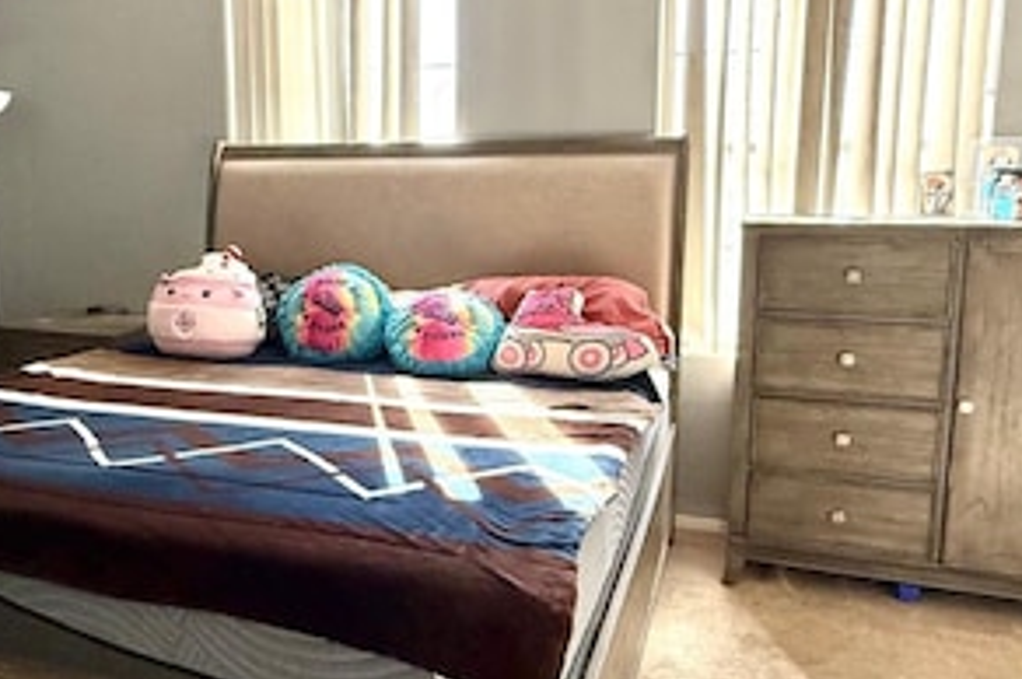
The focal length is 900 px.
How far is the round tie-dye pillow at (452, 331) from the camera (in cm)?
270.4
